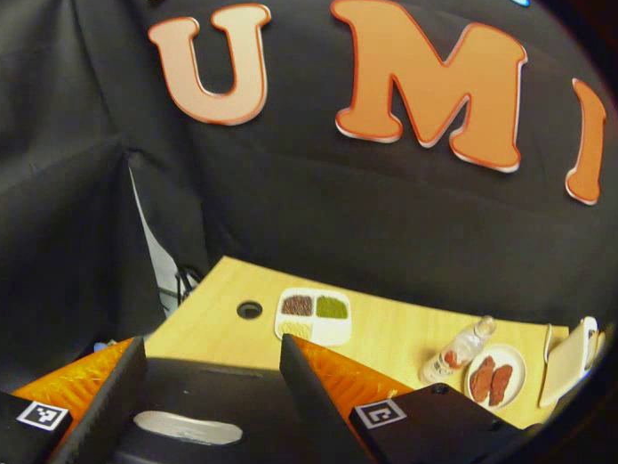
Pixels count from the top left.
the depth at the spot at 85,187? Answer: Somewhere near 61.0 centimeters.
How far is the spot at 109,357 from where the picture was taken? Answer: I'd say 9.9 centimeters.
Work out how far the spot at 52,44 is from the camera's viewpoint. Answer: About 36.4 centimeters.
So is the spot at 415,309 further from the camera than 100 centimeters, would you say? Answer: no
